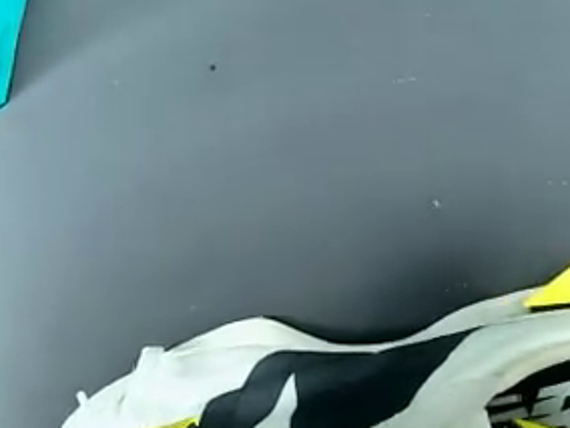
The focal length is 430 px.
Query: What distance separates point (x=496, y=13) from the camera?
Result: about 187 mm
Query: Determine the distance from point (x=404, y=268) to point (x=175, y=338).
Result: about 116 mm
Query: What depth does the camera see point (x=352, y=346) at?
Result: about 175 mm
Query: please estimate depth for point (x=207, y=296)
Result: about 199 mm
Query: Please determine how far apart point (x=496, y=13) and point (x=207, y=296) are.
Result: about 207 mm
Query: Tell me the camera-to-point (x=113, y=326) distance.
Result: about 210 mm
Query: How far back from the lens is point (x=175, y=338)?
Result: about 200 mm
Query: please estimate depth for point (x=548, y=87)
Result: about 175 mm
